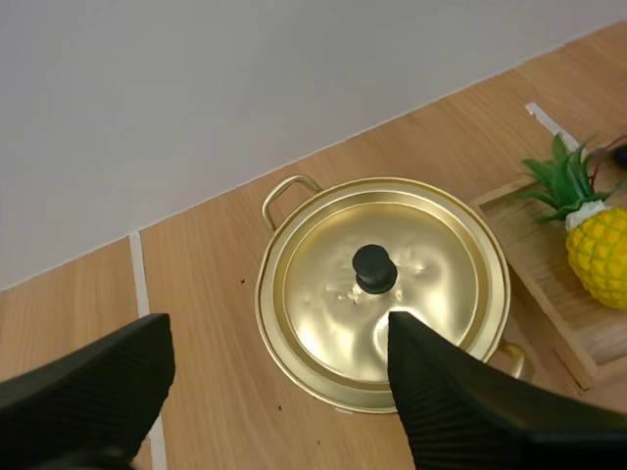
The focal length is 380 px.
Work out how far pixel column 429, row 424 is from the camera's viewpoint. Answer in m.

Maybe 0.081 meters.

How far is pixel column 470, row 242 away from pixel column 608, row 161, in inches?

Straight line: 7.1 inches.

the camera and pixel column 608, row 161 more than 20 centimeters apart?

yep

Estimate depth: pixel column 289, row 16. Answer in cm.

Close to 30.3 centimeters.

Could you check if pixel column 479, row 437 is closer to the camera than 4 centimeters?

nope

